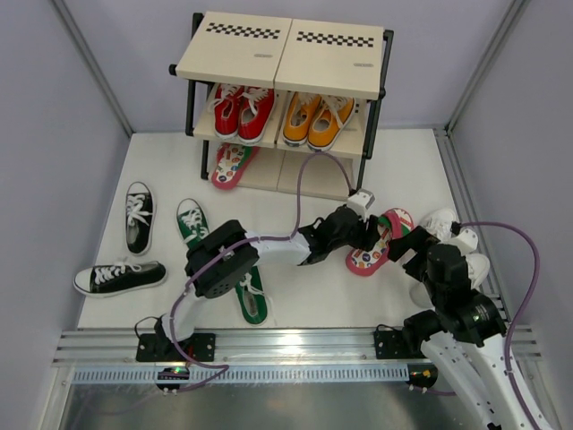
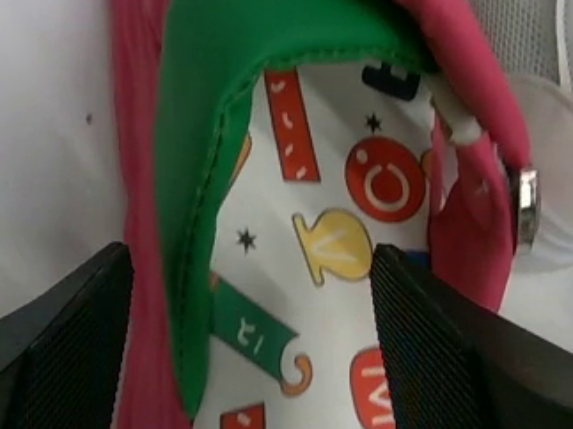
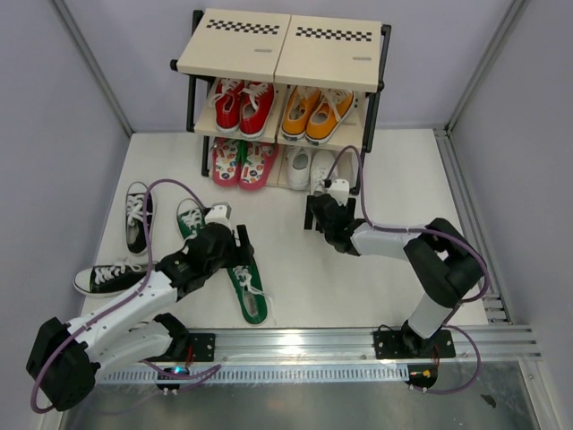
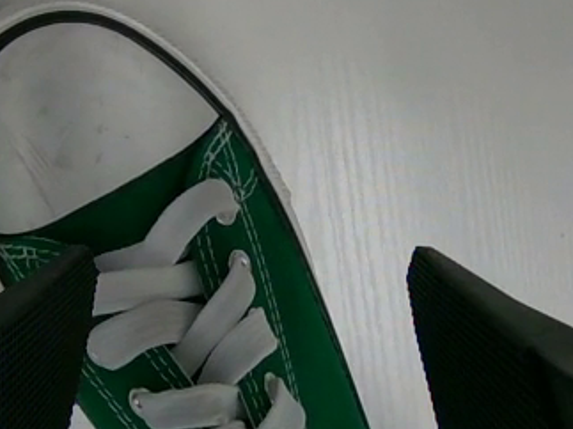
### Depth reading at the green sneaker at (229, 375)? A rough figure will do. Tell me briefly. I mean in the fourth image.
Looks like 0.18 meters.

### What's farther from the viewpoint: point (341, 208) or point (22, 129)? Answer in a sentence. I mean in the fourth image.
My answer is point (341, 208).

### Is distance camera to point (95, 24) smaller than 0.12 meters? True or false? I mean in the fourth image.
False.

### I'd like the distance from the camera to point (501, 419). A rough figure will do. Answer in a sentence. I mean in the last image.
The depth is 0.10 meters.

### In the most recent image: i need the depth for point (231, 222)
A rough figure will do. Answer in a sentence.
It's 0.20 meters away.

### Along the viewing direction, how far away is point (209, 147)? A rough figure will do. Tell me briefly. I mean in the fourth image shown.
Roughly 0.20 meters from the viewpoint.

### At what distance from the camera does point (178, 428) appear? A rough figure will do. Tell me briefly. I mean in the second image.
0.16 meters.

